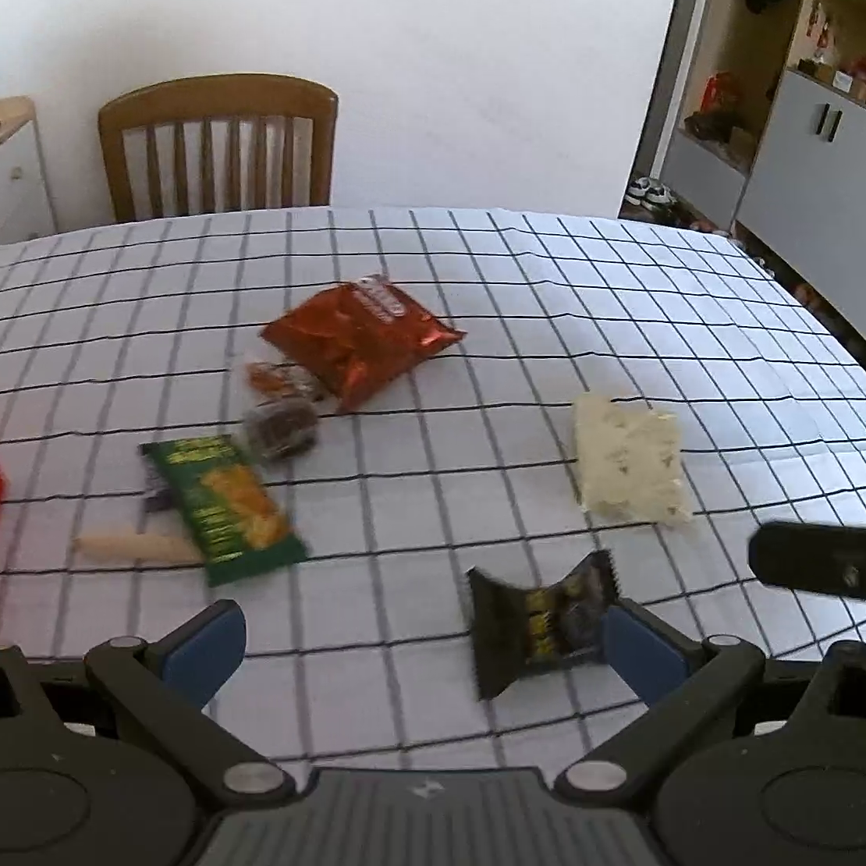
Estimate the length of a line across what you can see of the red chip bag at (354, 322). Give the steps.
Actual span ≈ 6.6 cm
Opposite edges: (331, 287), (392, 381)
Span in the image = √((392 - 331)² + (381 - 287)²) = 112 px
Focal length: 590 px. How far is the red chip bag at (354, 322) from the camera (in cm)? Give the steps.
Distance = focal length · actual span / span in the image = 590 · 6.6 / 112 = 34.8 cm
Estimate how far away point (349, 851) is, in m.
0.048
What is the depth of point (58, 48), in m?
0.696
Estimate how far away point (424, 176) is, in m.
1.105
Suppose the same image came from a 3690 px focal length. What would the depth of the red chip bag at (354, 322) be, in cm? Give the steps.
Distance = focal length · actual span / span in the image = 3690 · 6.6 / 112 = 217.4 cm
